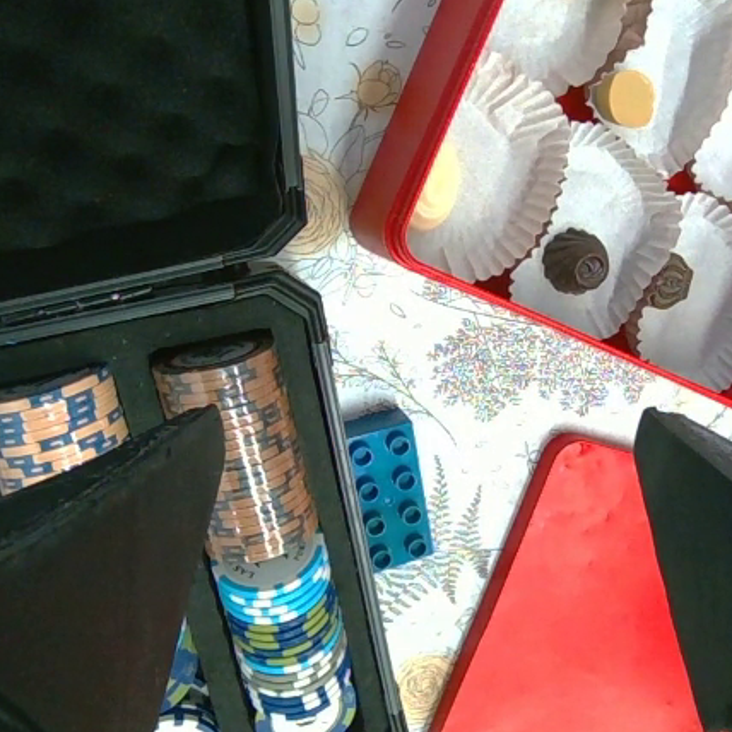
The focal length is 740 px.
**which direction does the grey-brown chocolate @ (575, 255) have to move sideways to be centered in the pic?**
left

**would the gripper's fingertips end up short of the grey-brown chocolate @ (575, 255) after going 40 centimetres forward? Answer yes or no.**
No.

